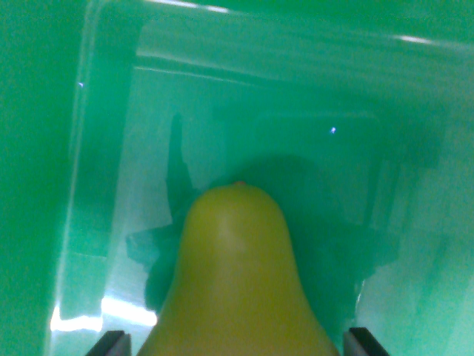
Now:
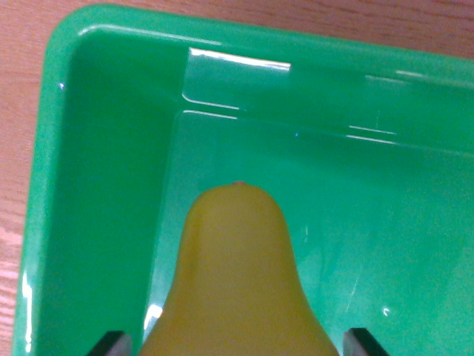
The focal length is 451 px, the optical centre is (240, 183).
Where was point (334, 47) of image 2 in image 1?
out of view
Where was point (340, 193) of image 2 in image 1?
[430, 170]
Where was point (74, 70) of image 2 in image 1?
out of view
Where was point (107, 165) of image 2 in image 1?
out of view
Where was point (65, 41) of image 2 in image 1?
out of view
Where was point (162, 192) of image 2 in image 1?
[66, 166]
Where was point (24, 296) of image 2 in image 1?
out of view
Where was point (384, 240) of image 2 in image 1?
out of view
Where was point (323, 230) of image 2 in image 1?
[392, 244]
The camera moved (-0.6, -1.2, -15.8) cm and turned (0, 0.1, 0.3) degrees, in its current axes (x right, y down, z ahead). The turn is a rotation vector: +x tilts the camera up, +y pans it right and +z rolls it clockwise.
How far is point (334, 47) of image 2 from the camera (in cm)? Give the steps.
Match in image 1: out of view, so can't triangulate
Depth ~ 17.2 cm
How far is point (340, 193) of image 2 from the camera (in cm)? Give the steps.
Match in image 1: (430, 170)
Lens distortion: small
Corrected for the turn = (430, 170) rotated by (0, -0.1, -0.3) degrees = (429, 169)
Parallax in x = 429 - 340 = 89 px
Pixels from centre = 429 - 240 = 189 px
Depth = (focal length * move right - pixels from centre * move ahead) / parallax = (451 * (-0.6) - 189 * (-15.8)) / 89 = (-270.6 - (-2986.2)) / 89 = 2715.6 / 89 = 30.5 cm
